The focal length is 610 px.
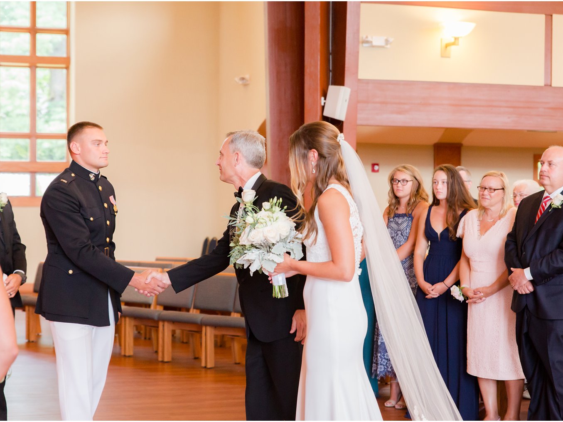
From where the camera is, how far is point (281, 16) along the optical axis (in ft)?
23.1

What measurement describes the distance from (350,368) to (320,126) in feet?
3.74

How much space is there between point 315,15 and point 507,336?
382 cm

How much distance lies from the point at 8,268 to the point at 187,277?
1087 mm

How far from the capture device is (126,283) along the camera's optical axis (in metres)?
3.37

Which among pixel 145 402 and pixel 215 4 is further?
pixel 215 4

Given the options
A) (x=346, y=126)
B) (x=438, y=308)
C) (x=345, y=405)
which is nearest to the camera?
(x=345, y=405)

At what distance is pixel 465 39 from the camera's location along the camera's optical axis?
25.2 feet

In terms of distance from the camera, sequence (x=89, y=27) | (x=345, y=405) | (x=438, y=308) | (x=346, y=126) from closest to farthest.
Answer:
(x=345, y=405) < (x=438, y=308) < (x=346, y=126) < (x=89, y=27)

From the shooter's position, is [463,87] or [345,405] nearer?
[345,405]

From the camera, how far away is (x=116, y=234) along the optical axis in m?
13.5

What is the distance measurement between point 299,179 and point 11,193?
12.2 metres

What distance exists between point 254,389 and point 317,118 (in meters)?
4.02

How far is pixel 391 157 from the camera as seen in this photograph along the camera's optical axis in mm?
9665

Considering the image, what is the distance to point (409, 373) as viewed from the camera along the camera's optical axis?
10.5 ft

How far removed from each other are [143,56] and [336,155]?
11674 millimetres

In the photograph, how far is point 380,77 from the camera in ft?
24.2

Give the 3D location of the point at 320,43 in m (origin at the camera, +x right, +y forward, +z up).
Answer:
(0.42, 6.58, 1.80)

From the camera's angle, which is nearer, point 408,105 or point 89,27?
point 408,105

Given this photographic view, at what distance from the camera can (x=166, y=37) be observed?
13789 mm

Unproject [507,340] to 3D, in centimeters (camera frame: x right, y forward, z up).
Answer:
(158, 428, -90)

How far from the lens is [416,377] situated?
3223 mm

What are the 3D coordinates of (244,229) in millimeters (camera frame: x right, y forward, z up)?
(-173, 2854, -86)
